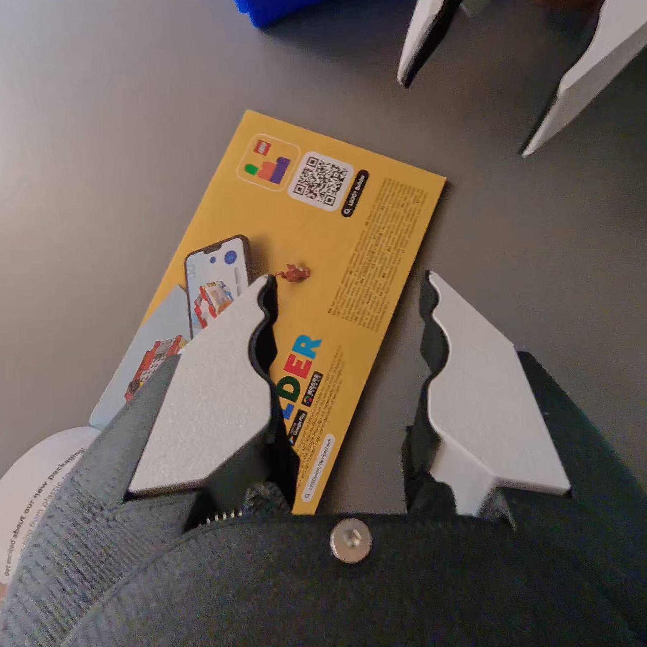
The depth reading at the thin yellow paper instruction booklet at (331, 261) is 186 millimeters.
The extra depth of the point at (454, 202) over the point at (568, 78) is 67 millimeters.
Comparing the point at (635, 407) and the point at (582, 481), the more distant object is the point at (635, 407).
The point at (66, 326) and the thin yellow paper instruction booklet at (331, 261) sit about 152 millimeters from each other.
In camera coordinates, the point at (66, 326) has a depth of 200 millimeters.
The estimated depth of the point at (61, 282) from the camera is 204 millimeters.
